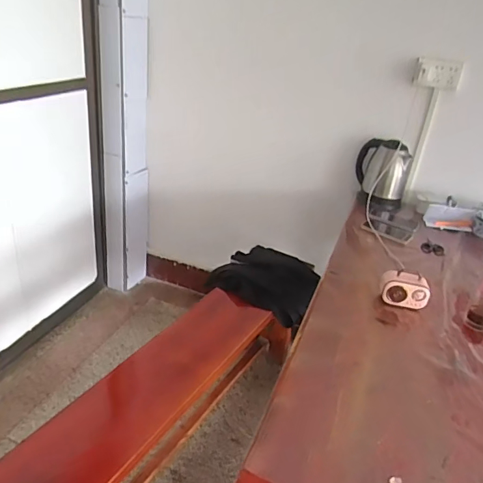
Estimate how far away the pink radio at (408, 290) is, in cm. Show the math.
Opposite edges: (379, 290), (430, 290)
Real span ≈ 12.4 cm
Apparent span = 430 - 379 = 51 px
Focal length ≈ 440 px
Distance from the camera = focal length × real span / apparent span = 440 × 12.4 / 51 = 107.0 cm
